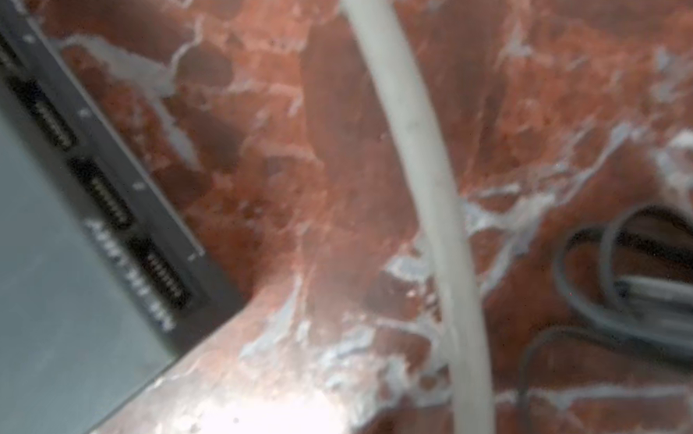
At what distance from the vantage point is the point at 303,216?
3.74 inches

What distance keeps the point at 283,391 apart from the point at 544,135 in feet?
0.213

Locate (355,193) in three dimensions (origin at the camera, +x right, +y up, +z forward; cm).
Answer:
(0.2, 0.4, 9.1)

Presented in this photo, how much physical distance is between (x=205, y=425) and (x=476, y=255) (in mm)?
63

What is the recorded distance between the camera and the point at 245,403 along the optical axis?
0.106 meters

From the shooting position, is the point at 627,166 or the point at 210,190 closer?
the point at 627,166

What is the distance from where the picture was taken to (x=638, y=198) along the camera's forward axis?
0.077 metres

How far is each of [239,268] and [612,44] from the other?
0.072m

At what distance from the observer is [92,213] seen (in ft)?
0.266

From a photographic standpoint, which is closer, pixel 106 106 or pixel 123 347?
pixel 123 347

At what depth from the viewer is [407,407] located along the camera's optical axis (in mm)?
96

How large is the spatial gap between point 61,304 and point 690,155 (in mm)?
95

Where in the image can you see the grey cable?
[404,94]

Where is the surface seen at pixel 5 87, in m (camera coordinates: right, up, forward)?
(-0.048, 0.017, 0.083)

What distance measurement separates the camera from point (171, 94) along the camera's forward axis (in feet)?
0.323

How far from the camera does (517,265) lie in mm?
85

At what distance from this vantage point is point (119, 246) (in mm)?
81
